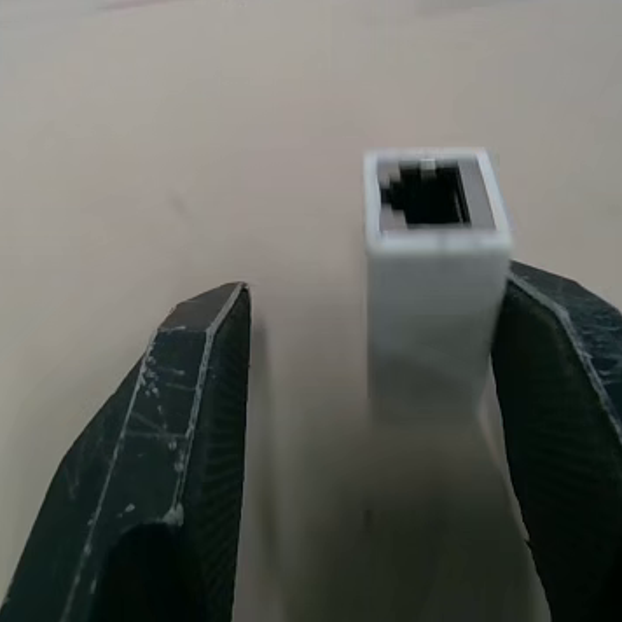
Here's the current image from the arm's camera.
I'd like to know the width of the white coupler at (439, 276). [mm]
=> About 17 mm across.
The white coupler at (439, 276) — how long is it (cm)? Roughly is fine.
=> It comes to about 4 cm.
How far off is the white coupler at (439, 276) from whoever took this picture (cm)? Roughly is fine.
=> It's 8 cm away.
